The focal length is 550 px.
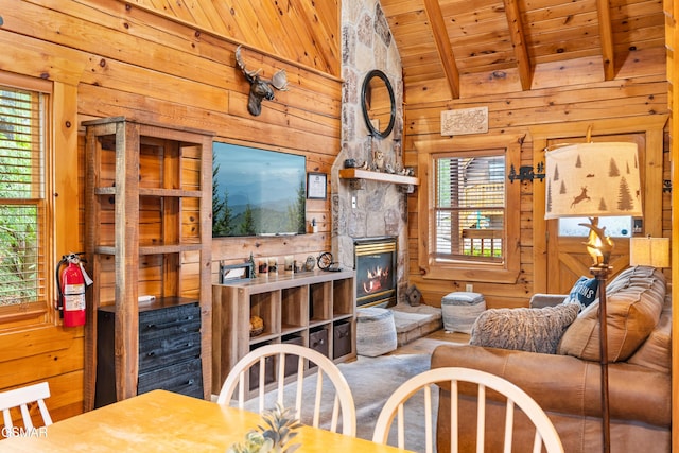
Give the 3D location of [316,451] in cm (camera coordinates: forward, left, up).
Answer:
(135, 6, -55)

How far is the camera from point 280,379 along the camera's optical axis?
1.73 m

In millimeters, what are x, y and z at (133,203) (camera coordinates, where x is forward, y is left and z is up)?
(3023, 1133, 128)

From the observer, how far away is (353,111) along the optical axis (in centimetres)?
568

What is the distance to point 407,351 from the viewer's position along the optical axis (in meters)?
5.15

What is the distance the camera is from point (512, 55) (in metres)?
6.19

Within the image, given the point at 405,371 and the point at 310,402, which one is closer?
the point at 310,402

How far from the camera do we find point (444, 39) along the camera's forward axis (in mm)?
6074

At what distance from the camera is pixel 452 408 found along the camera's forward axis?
1452mm

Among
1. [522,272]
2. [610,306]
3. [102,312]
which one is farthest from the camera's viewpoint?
[522,272]

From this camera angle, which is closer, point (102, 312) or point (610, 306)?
point (610, 306)

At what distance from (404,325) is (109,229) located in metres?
3.15

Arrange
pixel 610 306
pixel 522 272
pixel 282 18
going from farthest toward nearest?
1. pixel 522 272
2. pixel 282 18
3. pixel 610 306

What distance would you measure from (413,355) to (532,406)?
3744 mm

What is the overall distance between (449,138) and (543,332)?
4.42 metres

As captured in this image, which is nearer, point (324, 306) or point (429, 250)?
point (324, 306)

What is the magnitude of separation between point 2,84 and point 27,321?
1264mm

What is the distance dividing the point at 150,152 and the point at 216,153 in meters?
0.61

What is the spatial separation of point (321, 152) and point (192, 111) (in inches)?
64.9

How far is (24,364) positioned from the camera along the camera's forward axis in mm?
2949

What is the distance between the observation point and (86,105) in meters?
3.27

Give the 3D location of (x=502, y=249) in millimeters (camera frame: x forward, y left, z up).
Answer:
(6496, -1922, -275)

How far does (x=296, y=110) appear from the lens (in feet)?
16.5
